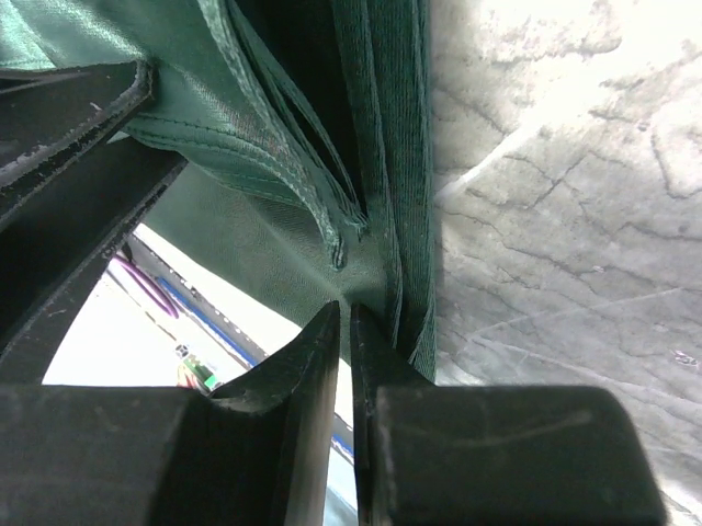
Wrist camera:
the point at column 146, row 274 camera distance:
46.0 cm
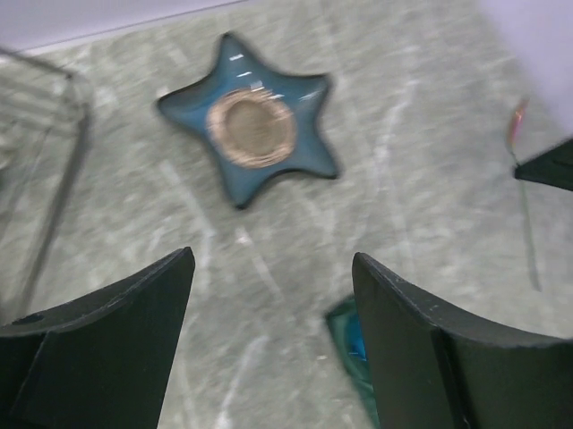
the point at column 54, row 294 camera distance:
33.1 cm
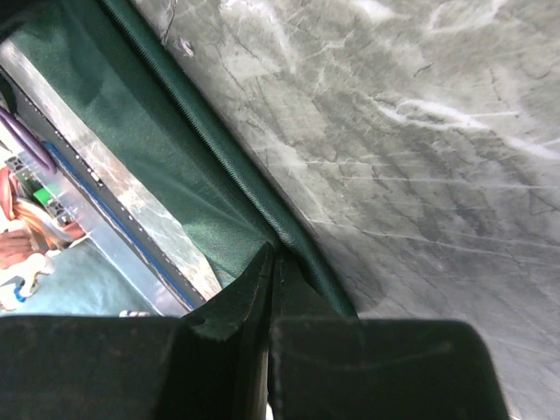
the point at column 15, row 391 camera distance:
3.1 cm
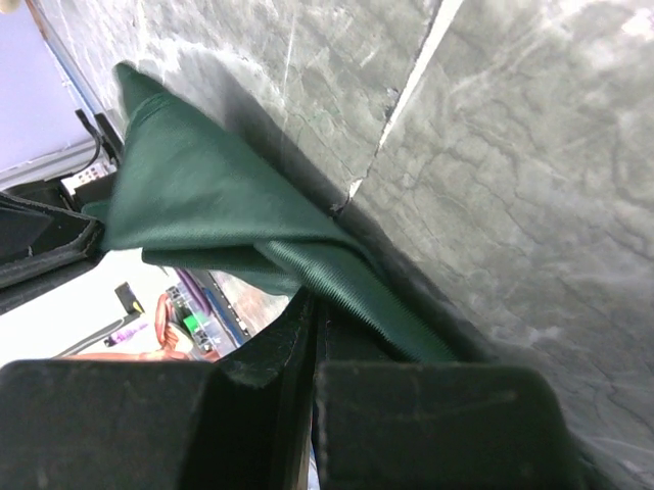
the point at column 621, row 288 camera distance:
6.2 cm
